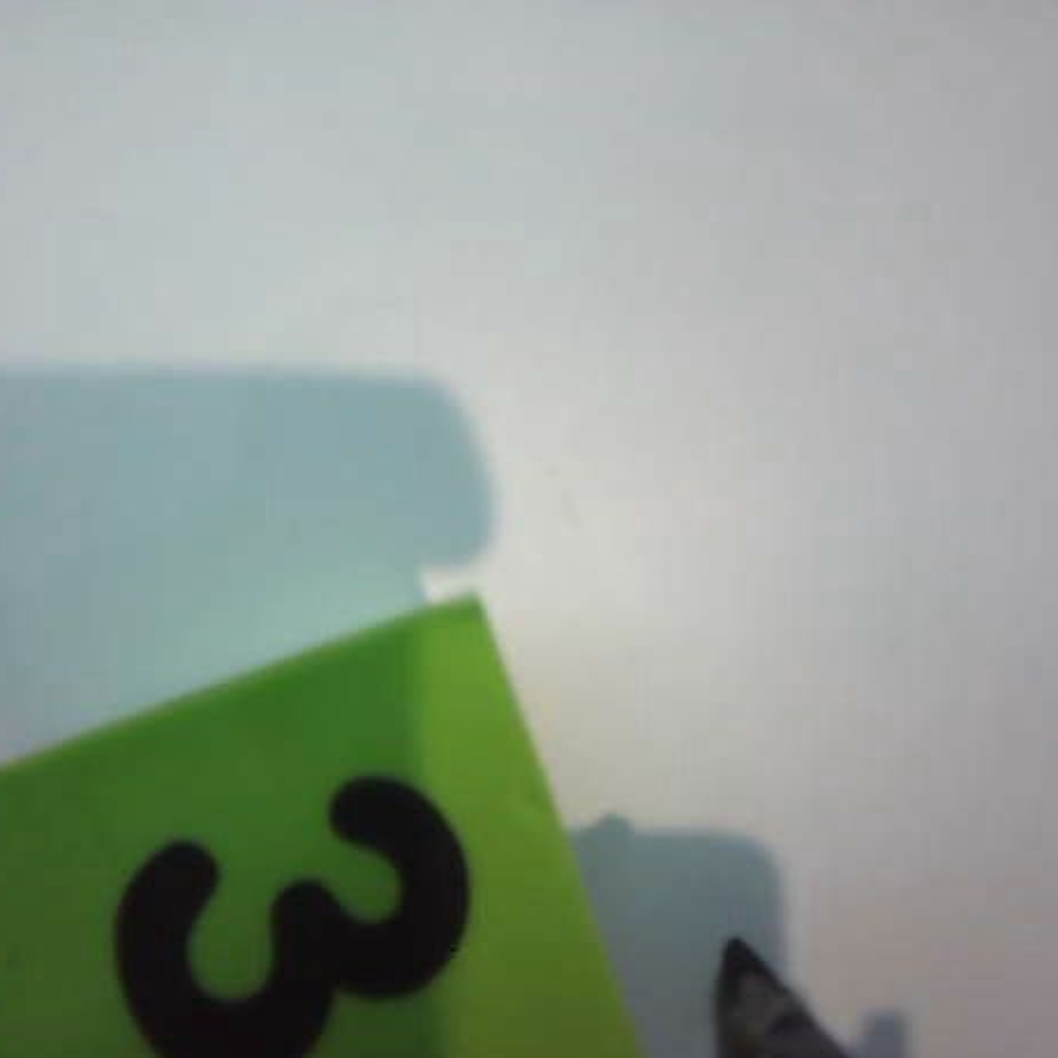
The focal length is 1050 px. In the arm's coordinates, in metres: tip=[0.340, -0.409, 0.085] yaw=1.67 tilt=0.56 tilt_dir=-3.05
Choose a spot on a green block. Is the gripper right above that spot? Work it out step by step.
Green block: at (151, 948)
Going straight down, the gripper lands at: (367, 977)
Error right in the picture ≈ -0.016 m
Error up in the picture ≈ 0.007 m
Picture right, in the arm's axes = (cos(yaw), sin(yaw)) = (cos(1.67), sin(1.67)) = (-0.099, 0.995)
Picture up, in the arm's axes = (-sin(yaw), cos(yaw)) = (-0.995, -0.099)
Move = error right · picture right + error up · picture up = -0.016 · (-0.099, 0.995) + 0.007 · (-0.995, -0.099) = (-0.005, -0.017) m
Goal = tip + move = (0.340, -0.409) + (-0.005, -0.017) = (0.335, -0.426) m
Length of the move = √((-0.005)² + (-0.017)²) = 0.018 m
Lined up (within 0.02 m)? 0.018 < 0.02, so yes
